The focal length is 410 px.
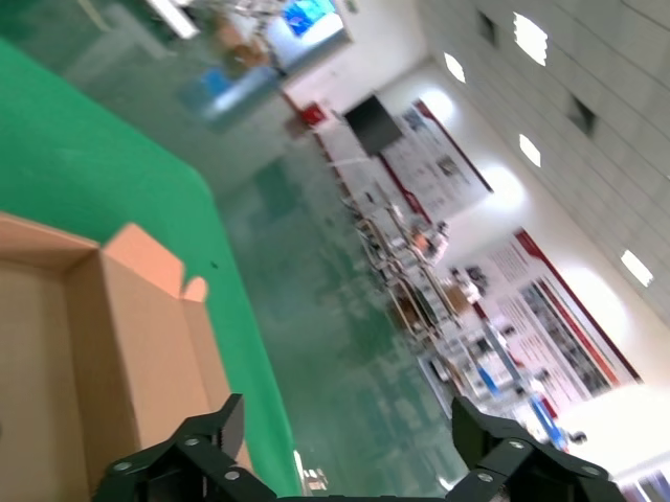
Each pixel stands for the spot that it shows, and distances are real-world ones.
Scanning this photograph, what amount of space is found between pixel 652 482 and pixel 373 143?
4.640m

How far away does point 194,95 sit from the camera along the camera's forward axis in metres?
3.821

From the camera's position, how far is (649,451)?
3.784 metres

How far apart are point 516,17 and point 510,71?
2.121 feet

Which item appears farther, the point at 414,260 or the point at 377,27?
the point at 377,27

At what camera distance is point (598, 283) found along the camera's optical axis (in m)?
4.481

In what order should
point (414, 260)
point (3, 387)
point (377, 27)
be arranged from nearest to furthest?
point (3, 387) < point (414, 260) < point (377, 27)

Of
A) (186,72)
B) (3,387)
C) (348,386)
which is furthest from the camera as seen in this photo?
(186,72)

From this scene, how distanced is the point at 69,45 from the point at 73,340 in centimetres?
313.1

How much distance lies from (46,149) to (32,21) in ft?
9.346

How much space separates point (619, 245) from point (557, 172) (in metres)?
1.034

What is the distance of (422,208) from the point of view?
208.82 inches

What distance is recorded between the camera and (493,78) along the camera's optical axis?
193.18 inches

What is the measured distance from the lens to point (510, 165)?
17.235ft

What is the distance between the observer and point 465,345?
4534 mm

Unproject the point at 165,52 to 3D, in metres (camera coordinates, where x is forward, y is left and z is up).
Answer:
(3.864, 1.626, 1.904)

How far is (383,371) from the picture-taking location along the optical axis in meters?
3.574

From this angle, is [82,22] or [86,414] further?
[82,22]

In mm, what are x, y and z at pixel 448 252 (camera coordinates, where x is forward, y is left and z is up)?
(5030, -1368, 2)

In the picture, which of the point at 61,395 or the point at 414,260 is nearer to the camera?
the point at 61,395

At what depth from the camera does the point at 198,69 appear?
13.604 feet

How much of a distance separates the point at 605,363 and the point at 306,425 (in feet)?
11.496

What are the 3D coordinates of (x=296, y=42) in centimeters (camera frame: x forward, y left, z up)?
(567.9, 55.9, 293.4)
